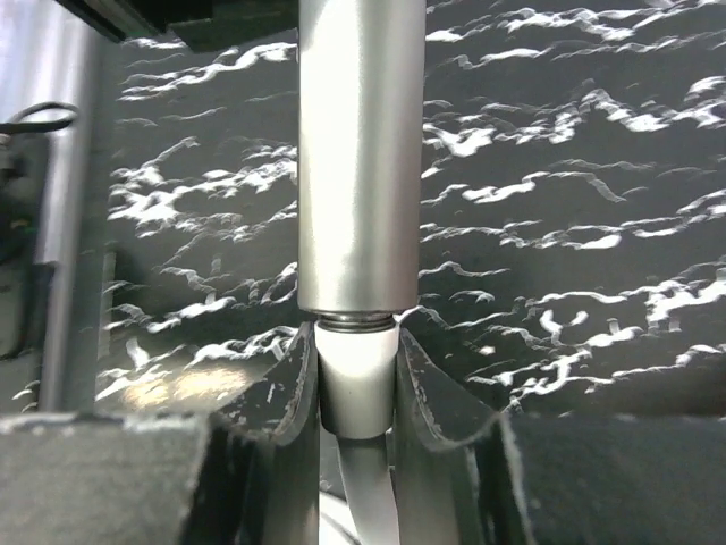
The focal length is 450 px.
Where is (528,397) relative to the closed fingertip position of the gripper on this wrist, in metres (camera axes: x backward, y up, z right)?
(-0.131, -0.057, 0.103)

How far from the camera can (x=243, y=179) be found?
0.35 metres

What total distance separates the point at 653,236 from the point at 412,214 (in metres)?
0.29

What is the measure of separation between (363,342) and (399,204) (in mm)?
36

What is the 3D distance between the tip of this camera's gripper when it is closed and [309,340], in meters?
0.03

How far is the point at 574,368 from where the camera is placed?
28.7cm

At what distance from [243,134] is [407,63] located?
299mm

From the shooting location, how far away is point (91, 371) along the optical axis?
0.30 metres

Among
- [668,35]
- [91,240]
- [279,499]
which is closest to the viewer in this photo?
[279,499]

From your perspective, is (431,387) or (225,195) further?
(225,195)

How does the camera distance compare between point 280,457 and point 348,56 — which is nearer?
point 280,457

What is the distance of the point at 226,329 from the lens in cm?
30.5

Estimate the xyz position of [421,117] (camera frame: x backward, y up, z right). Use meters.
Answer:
(-0.113, 0.041, 0.014)

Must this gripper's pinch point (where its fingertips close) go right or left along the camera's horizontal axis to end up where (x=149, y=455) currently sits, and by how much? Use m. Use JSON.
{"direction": "left", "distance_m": 0.016}

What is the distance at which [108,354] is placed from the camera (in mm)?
302

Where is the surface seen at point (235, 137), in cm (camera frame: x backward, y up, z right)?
(-37.3, 11.7, -11.1)

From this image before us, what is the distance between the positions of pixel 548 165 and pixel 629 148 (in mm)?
69

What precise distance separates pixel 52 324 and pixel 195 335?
4.13 inches

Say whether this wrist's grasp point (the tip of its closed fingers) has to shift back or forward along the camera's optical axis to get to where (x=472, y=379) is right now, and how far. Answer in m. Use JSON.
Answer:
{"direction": "forward", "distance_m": 0.137}

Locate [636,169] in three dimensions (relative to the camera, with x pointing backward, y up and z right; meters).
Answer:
(-0.346, 0.085, 0.212)

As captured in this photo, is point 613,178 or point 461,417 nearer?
point 461,417

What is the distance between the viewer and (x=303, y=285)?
0.12 m

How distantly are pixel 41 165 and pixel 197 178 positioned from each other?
0.424 ft

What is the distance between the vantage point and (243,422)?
2.87 inches

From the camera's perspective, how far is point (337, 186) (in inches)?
4.17

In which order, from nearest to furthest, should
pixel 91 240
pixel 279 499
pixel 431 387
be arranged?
1. pixel 279 499
2. pixel 431 387
3. pixel 91 240

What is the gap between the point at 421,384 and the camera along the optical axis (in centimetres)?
9.4
